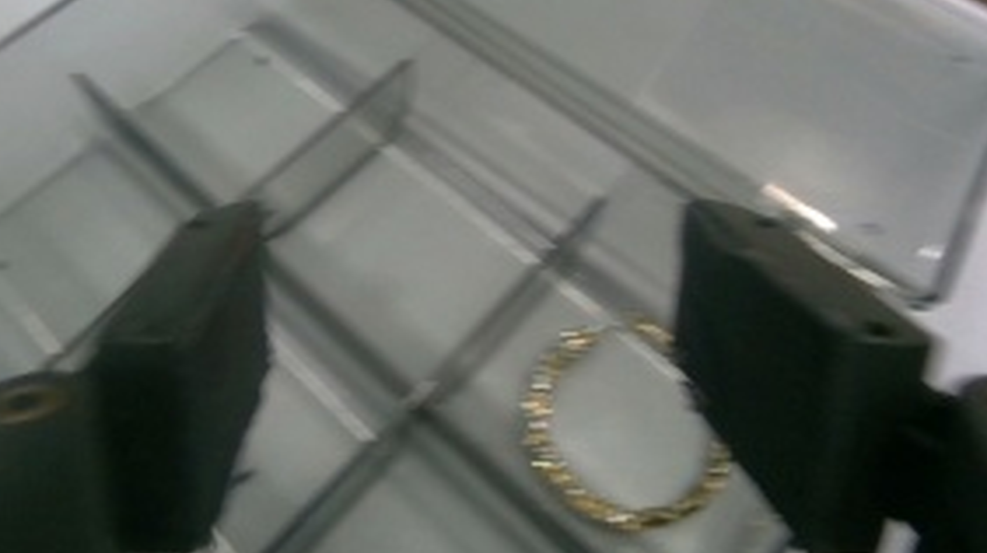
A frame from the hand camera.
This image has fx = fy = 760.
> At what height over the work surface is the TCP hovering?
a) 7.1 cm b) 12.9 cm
a
